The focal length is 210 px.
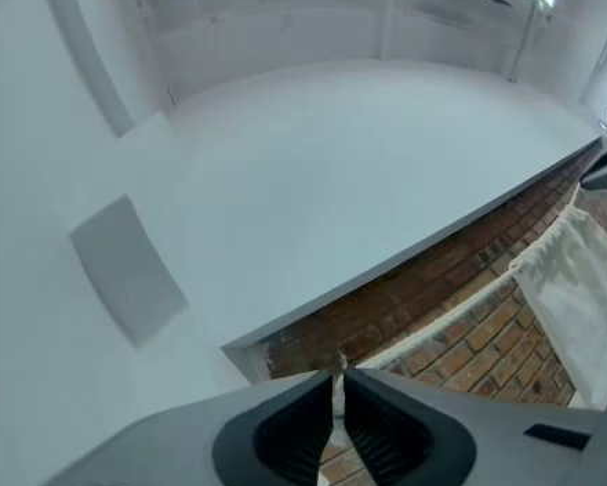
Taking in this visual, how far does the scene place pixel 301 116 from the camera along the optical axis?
2.595ft

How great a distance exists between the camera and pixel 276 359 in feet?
1.472

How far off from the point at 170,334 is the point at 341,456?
16.66 inches

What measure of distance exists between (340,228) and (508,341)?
21.96 inches

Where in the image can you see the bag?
(598, 304)

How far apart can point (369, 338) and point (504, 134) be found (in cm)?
113.0

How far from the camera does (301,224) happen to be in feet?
1.555

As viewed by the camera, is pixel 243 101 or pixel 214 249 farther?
pixel 243 101

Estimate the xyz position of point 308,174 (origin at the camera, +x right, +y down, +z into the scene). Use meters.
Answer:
(0.011, -0.189, 0.570)

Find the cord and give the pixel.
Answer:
(446,322)

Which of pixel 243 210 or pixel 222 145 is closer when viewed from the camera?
pixel 243 210

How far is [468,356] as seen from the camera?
14.62 inches

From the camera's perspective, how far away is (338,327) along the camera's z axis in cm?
47.3

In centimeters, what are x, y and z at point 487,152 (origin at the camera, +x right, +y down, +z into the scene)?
(68.1, -37.2, 59.2)

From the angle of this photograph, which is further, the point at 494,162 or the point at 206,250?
the point at 494,162

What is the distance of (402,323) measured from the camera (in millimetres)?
453

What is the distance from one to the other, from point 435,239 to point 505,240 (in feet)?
1.267

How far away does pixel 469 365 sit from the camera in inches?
14.16

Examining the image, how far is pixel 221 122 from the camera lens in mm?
861
